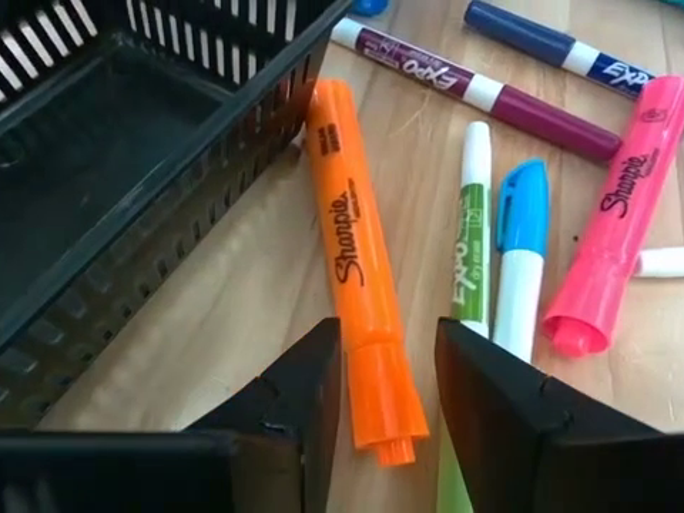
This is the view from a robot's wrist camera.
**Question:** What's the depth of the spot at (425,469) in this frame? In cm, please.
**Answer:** I'd estimate 11.8 cm.

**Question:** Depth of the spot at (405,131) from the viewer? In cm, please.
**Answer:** About 17.3 cm.

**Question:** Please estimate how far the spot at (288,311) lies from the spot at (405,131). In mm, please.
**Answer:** Straight line: 83 mm.

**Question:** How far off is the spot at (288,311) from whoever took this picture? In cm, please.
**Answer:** About 13.7 cm from the camera.

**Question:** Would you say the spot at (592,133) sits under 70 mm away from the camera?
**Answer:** no

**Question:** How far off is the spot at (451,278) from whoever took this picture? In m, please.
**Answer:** It's about 0.145 m away.

